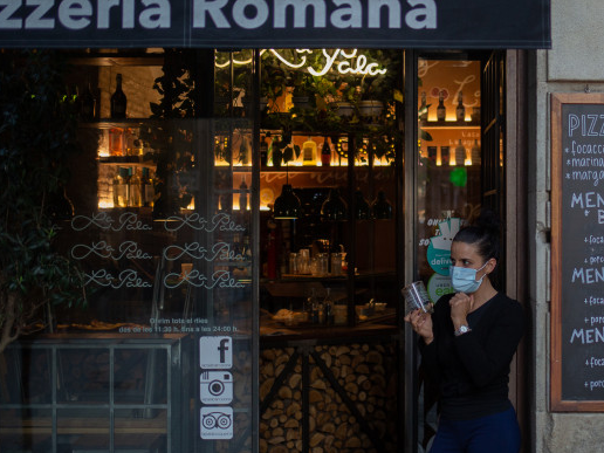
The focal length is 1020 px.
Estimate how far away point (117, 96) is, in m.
5.418
